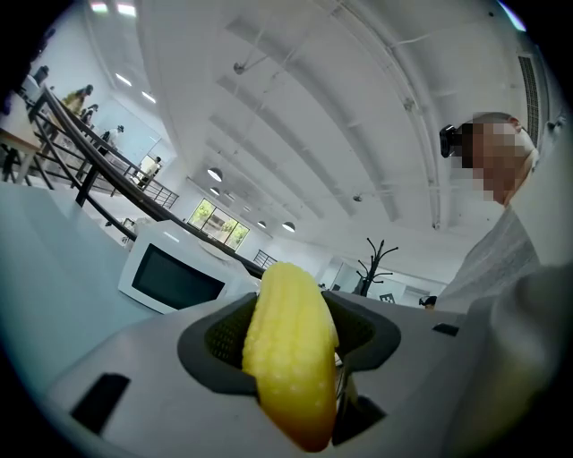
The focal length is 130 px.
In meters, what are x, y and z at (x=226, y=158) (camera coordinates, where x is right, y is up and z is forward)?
(-2.399, 2.706, 4.729)

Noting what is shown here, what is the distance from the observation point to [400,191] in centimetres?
246.4

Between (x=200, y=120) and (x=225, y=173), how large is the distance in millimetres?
3102

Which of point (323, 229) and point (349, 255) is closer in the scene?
point (349, 255)

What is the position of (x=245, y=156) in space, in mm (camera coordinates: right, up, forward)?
(-1483, 2511, 4320)

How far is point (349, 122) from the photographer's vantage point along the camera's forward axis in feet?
6.194

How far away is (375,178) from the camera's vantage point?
2539 millimetres

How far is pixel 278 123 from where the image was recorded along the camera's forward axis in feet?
9.126

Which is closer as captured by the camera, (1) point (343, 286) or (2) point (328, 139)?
(2) point (328, 139)

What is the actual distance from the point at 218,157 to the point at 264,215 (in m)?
3.639

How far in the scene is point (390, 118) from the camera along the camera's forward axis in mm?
1413

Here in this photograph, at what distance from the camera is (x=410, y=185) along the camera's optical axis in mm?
2155

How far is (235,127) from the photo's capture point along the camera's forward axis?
345.1 centimetres

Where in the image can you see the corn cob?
(286, 358)

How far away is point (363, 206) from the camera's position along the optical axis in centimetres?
373.8

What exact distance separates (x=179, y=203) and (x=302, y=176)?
6000 millimetres

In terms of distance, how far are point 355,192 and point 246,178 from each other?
13.768 ft

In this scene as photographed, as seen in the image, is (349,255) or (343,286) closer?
(349,255)
